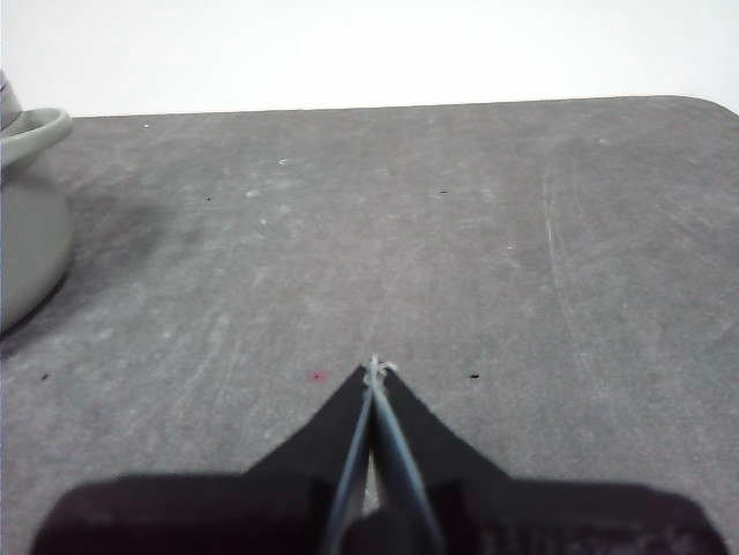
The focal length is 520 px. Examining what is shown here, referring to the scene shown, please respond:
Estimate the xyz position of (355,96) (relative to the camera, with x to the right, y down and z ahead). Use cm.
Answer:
(-3.3, -24.5, 71.3)

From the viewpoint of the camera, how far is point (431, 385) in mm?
284

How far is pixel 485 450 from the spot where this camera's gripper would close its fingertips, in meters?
0.138

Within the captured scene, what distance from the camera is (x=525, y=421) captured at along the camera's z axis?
0.859ft

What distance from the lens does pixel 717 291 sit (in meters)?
0.343

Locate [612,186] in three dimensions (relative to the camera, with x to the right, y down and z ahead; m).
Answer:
(0.214, -0.082, 0.479)

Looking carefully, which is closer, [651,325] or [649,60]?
[651,325]

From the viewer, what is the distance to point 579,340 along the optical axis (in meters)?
0.310

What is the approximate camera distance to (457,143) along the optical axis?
590mm

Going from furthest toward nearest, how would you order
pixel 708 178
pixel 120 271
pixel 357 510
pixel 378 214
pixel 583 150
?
pixel 583 150
pixel 708 178
pixel 378 214
pixel 120 271
pixel 357 510

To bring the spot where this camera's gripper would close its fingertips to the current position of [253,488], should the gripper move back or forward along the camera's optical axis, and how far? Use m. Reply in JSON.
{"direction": "back", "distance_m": 0.078}

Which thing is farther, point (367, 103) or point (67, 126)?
point (367, 103)

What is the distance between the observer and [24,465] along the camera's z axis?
251 mm

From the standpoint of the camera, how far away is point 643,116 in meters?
0.642

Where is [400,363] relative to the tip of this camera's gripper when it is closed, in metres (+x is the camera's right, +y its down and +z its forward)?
(0.012, 0.025, 0.165)

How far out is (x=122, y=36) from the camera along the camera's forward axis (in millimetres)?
672

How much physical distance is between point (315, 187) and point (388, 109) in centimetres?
26.1

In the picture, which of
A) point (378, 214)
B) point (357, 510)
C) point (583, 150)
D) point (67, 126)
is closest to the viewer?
point (357, 510)

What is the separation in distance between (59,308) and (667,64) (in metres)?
0.740

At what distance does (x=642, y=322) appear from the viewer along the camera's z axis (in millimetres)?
320

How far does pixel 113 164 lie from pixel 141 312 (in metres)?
0.302

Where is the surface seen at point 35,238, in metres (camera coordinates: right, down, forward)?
(-0.215, -0.023, 0.327)

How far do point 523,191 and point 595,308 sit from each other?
6.94 inches

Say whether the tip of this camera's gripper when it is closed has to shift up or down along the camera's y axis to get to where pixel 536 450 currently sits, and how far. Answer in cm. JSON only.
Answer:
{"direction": "down", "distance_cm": 5.7}

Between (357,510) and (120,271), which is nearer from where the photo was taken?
(357,510)

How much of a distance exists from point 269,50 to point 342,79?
0.327ft

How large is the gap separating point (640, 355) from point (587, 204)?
194 millimetres
